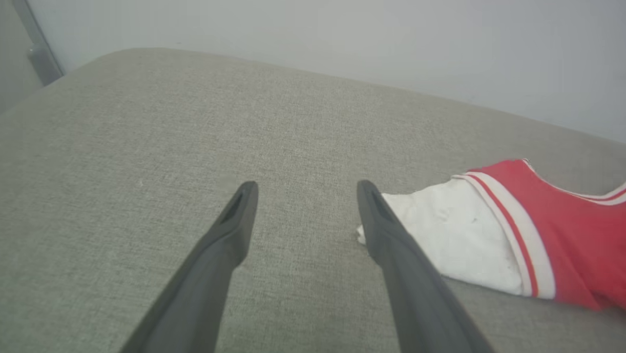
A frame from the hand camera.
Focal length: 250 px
Can you estimate how far the point at column 513, row 216 is from the point at column 243, row 104 (cm)? Leave out the unit.
Answer: 25.7
camera distance: the point at column 243, row 104 less than the point at column 272, row 307? Answer yes or no.
Answer: no
Quick one: depth of the point at column 592, row 154 (cm)? Leave out the unit.
Answer: 31.4
Tell me by how much the point at column 568, row 170 is farther from the camera than the point at column 252, row 276. [cm] Leave out the unit.
Answer: 12.1
How far off is the point at column 513, row 216 from whoever took this picture (cm)? Leave out the unit.
Answer: 17.0
Work out how far the point at column 217, row 194 is from the camera's viewpoint. [cm] Leave out the unit.
Answer: 18.5
How far is the point at column 217, row 194 from the point at column 592, row 154 (cm)? Leave out the unit.
Answer: 46.8
